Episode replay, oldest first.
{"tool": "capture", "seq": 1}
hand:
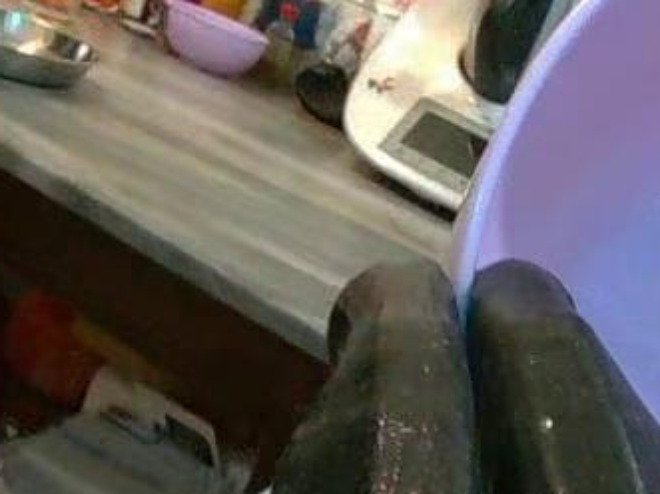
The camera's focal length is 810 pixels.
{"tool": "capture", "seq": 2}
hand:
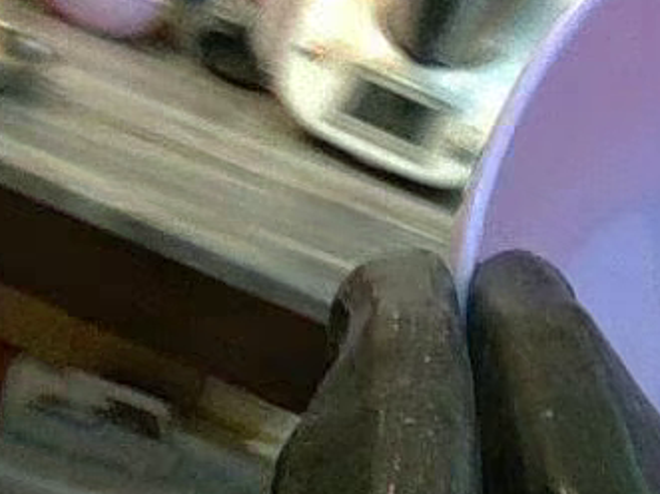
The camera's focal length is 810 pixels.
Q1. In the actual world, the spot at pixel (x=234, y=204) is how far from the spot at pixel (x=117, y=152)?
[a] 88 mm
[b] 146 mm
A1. [a]

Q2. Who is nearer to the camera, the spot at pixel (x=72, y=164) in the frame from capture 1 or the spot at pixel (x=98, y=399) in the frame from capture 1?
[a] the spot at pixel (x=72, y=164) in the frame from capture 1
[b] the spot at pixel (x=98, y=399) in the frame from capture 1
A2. [a]

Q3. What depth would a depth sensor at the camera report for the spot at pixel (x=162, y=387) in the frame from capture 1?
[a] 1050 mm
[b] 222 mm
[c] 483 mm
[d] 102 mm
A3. [a]

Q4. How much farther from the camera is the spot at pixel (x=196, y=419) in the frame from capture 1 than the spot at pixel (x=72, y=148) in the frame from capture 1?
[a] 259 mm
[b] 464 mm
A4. [b]

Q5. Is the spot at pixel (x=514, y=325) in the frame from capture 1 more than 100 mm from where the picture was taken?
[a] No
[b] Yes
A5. [a]

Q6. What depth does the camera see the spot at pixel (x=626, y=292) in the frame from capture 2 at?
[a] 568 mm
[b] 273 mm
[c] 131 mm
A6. [c]

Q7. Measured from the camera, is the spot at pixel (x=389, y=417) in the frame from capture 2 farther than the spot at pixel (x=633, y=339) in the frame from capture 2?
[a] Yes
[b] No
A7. [b]

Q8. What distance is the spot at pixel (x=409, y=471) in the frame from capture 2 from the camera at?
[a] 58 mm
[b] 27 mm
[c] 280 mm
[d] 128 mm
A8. [a]

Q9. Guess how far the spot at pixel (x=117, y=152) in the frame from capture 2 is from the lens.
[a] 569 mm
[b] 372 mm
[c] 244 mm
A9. [a]

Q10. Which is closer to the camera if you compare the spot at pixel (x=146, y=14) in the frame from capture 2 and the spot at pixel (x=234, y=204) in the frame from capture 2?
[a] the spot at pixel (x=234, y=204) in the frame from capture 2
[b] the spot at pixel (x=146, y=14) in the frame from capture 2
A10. [a]

